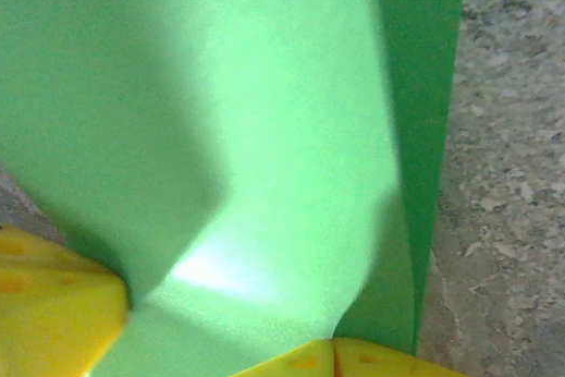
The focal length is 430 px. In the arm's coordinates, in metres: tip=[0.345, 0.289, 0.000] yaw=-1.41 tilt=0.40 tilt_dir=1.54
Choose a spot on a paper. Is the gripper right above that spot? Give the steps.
Paper: at (261, 130)
Spot straight below the gripper: (343, 357)
Error right in the picture ≈ -0.013 m
Error up in the picture ≈ 0.050 m
Picture right, in the arm's axes = (cos(yaw), sin(yaw)) = (cos(-1.41), sin(-1.41)) = (0.160, -0.987)
Picture up, in the arm's axes = (-sin(yaw), cos(yaw)) = (0.987, 0.160)
Move = error right * picture right + error up * picture up = -0.013 * (0.160, -0.987) + 0.050 * (0.987, 0.160) = (0.047, 0.021) m
Goal = tip + move = (0.345, 0.289) + (0.047, 0.021) = (0.392, 0.310) m
Distance to move = sqrt(0.047^2 + 0.021^2) = 0.051 m
Lined up (within 0.02 m)? 0.051 >= 0.02, so no
